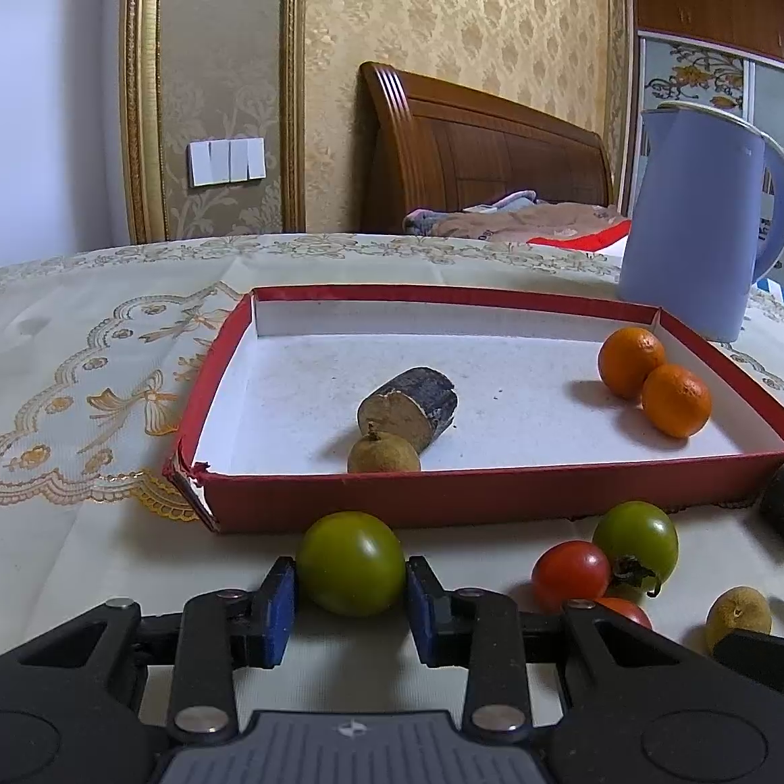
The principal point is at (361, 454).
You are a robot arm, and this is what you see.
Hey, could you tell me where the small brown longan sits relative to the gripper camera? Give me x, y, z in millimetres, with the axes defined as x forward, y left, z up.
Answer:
192, -12, -3
